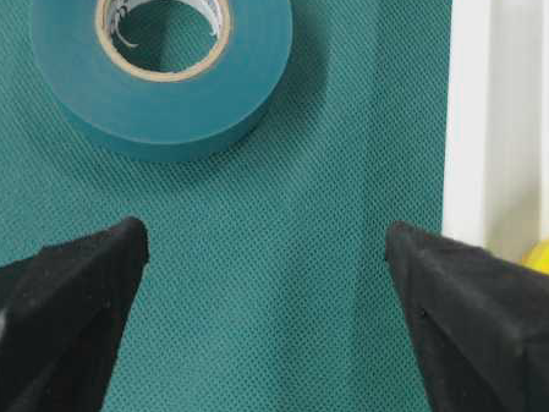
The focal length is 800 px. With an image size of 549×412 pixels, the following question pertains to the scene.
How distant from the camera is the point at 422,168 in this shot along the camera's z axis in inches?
9.32

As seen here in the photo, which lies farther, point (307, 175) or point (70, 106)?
point (307, 175)

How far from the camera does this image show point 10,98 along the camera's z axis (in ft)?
0.750

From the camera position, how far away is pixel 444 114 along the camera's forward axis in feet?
0.794

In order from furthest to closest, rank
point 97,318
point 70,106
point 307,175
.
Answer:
1. point 307,175
2. point 70,106
3. point 97,318

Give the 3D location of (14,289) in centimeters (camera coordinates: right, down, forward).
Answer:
(-3.5, 1.1, 10.7)

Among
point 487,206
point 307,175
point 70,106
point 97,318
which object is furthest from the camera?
point 307,175

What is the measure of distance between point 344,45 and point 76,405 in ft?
0.501

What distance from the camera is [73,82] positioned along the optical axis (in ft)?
0.698

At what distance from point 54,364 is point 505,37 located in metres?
0.180

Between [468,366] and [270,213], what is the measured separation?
0.107 m

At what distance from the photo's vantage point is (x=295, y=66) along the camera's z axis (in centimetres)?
24.1

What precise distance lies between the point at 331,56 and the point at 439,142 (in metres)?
0.042

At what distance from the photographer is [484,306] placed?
0.107 m

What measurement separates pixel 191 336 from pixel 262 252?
0.101 feet

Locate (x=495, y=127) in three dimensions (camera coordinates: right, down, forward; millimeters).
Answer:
(67, -24, 239)

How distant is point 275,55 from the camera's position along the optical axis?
22.2 centimetres

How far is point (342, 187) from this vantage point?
233mm

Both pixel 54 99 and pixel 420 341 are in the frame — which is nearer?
pixel 420 341

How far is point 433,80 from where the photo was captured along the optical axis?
0.801 feet

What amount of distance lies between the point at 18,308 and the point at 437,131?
0.168 meters

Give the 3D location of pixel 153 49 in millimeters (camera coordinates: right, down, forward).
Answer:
(-36, -47, 237)
